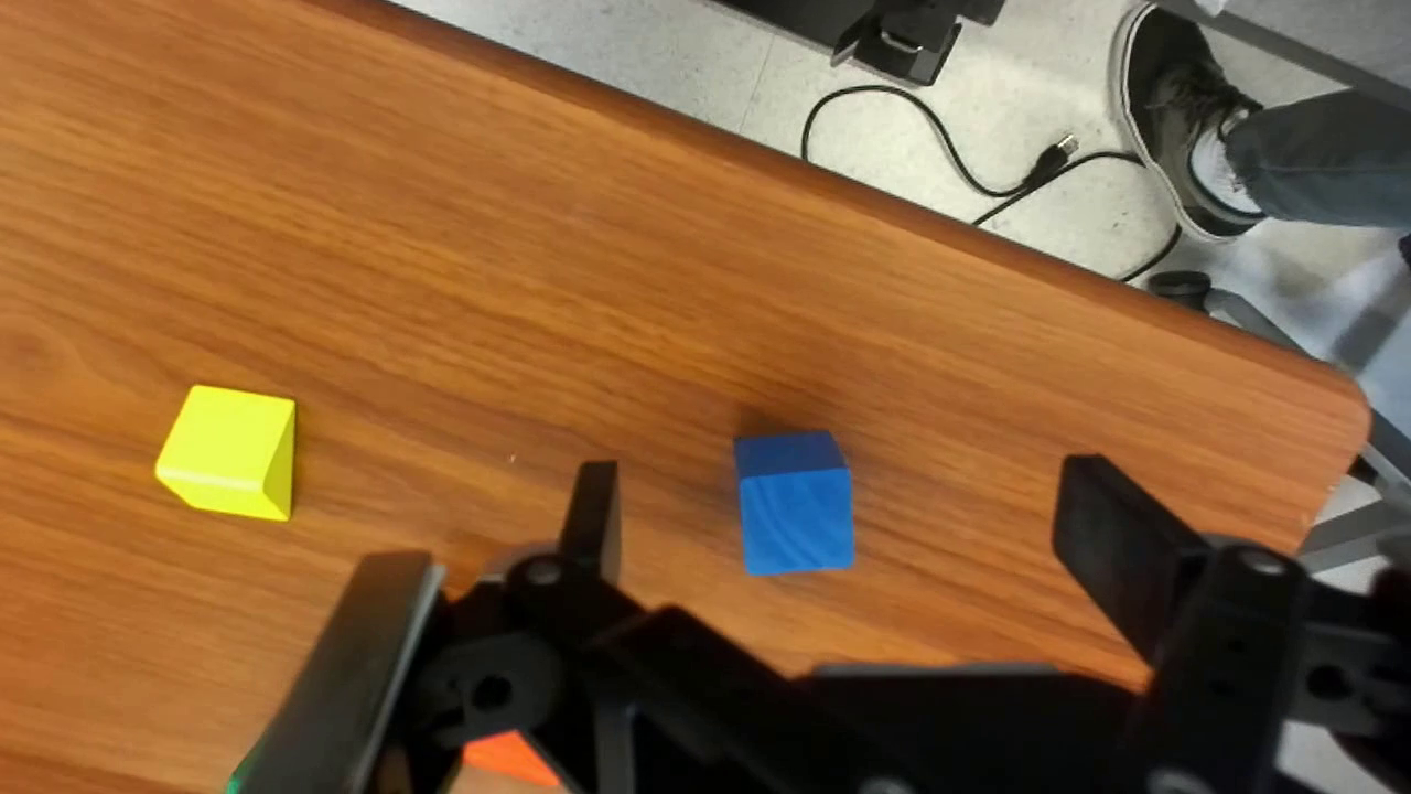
For the plain blue cube-shaped block, the width is 2.9 centimeters.
